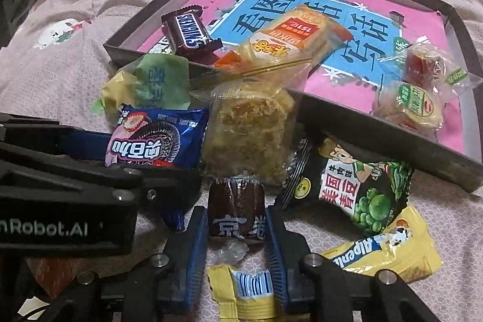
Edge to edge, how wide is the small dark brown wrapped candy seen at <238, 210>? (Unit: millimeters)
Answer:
27mm
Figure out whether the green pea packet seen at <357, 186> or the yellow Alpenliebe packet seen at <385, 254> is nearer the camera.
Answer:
The yellow Alpenliebe packet
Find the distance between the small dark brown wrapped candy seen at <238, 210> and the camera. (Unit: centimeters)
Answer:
10.9cm
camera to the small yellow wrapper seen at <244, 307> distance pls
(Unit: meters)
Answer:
0.089m
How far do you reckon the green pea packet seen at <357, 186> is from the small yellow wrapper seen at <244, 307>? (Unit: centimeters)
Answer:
7.7cm
